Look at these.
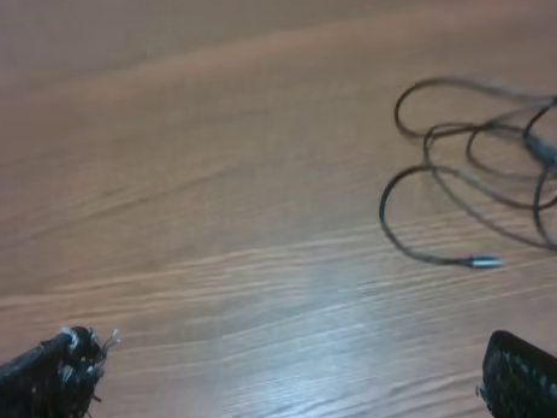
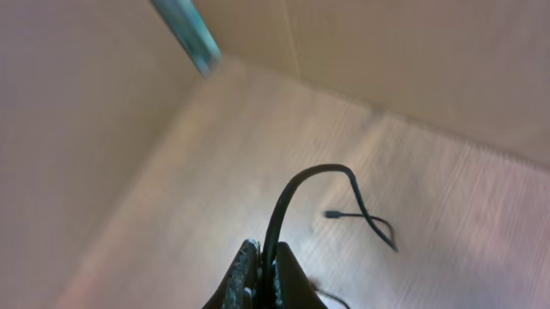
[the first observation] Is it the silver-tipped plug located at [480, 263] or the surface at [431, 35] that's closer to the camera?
the silver-tipped plug located at [480, 263]
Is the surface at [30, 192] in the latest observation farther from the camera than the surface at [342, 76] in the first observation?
no
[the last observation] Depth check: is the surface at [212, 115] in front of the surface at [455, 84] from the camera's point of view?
no
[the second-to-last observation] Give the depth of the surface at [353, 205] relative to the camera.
~45.0 cm
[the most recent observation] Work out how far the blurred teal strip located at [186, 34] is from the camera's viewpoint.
~56.1 cm
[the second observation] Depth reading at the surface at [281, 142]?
~56.2 cm
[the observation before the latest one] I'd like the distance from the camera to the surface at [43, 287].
~46.3 cm
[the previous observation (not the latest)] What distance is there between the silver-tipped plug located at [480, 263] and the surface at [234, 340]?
~26.5 cm
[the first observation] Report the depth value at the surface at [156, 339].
~41.1 cm
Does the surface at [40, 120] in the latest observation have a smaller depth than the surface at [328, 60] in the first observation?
yes
